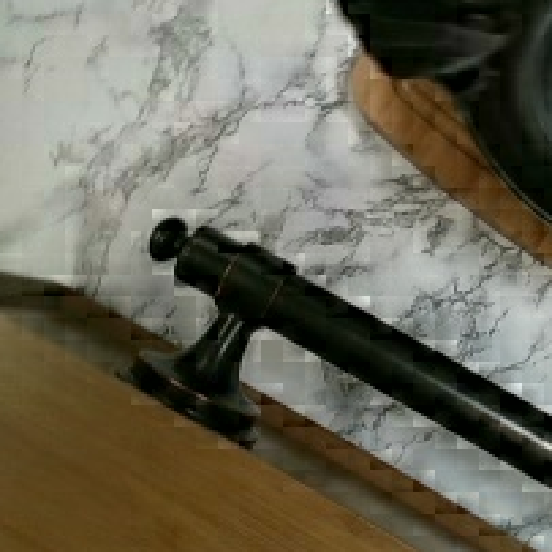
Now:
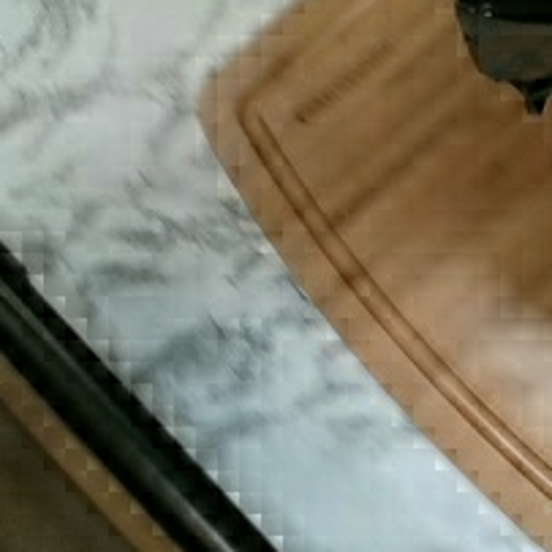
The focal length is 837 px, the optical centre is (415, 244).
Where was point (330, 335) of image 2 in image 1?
[541, 273]
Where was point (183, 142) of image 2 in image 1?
[339, 137]
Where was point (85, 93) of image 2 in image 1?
[229, 115]
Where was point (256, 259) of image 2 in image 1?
[446, 225]
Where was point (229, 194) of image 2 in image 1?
[402, 171]
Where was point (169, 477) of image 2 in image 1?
[501, 421]
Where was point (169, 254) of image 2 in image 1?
[361, 242]
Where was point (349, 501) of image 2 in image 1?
out of view
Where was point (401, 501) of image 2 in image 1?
out of view
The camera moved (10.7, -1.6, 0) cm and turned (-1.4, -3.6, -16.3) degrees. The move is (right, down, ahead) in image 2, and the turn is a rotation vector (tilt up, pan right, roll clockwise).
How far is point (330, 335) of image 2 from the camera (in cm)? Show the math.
Match in image 1: (541, 273)
Lens distortion: small
Corrected for the turn = (541, 273) rotated by (1.4, 3.6, 16.3) degrees = (584, 295)
Parallax in x = 584 - 330 = 254 px
Pixels from centre = 584 - 415 = 169 px
Depth = (focal length * move right - pixels from centre * move ahead) / parallax = (837 * 10.7 - 169 * 0) / 254 = (8955.9 - 0) / 254 = 8955.9 / 254 = 35.3 cm
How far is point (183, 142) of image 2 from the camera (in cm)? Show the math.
Match in image 1: (339, 137)
Lens distortion: small
Corrected for the turn = (339, 137) rotated by (1.4, 3.6, 16.3) degrees = (427, 107)
Parallax in x = 427 - 183 = 244 px
Pixels from centre = 427 - 415 = 12 px
Depth = (focal length * move right - pixels from centre * move ahead) / parallax = (837 * 10.7 - 12 * 0) / 244 = (8955.9 - 0) / 244 = 8955.9 / 244 = 36.7 cm
